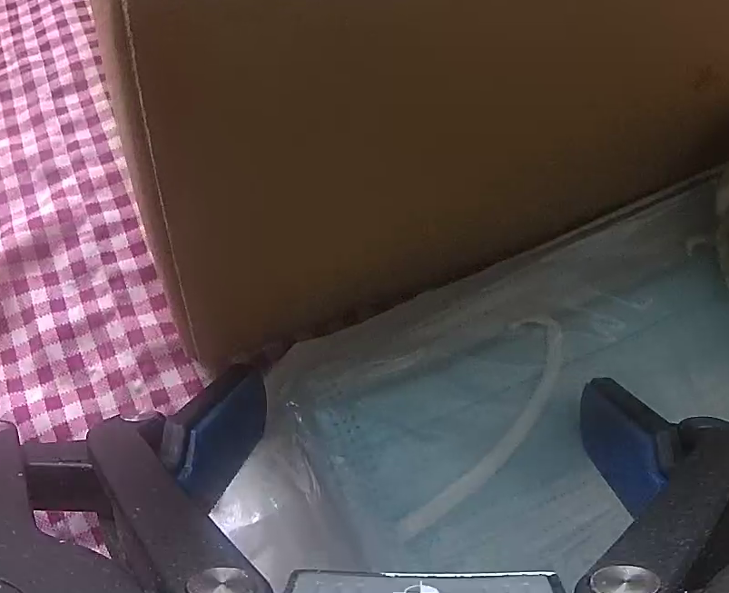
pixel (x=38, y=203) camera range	19.1 cm
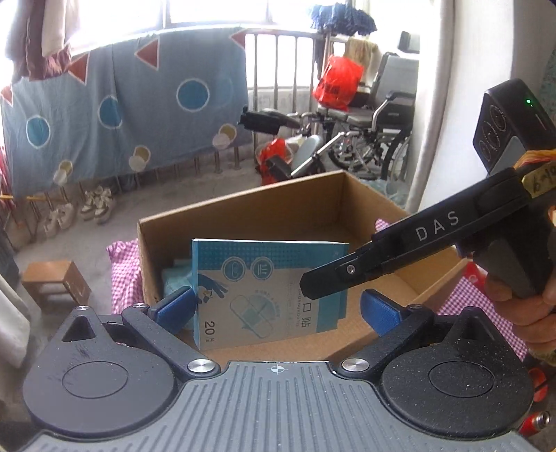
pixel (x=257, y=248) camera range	15.2 cm
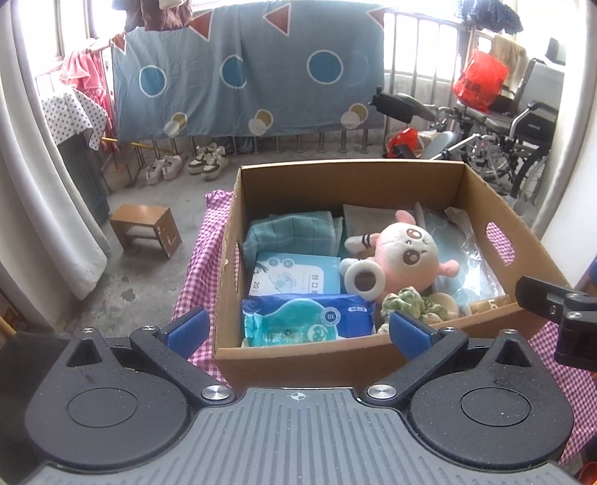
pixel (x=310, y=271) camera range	35.6 cm
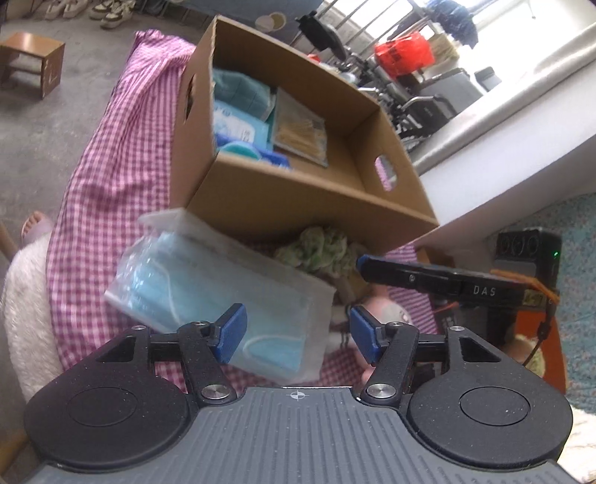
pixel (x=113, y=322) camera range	18.7 cm
